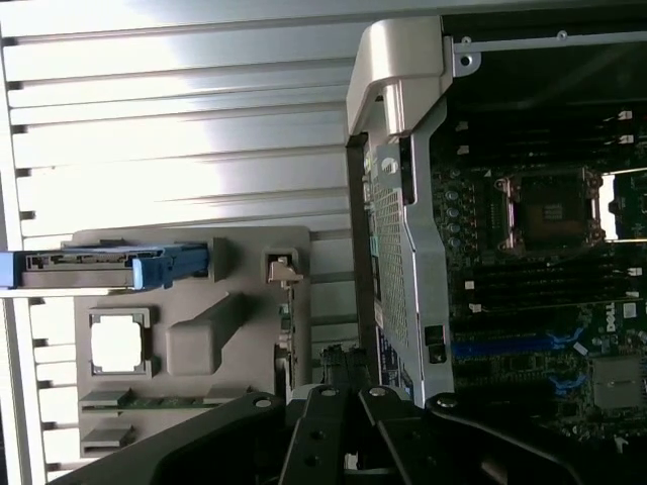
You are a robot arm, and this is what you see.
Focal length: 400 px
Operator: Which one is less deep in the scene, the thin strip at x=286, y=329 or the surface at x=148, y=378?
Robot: The thin strip at x=286, y=329.
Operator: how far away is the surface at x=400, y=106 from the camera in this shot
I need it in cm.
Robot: 20.6 cm.
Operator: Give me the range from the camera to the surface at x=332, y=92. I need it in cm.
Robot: 36.7 cm.
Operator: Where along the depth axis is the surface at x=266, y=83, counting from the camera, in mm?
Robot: 366 mm.
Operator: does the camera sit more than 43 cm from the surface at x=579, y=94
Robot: No.
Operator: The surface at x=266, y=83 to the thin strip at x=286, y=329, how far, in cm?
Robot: 22.5 cm.
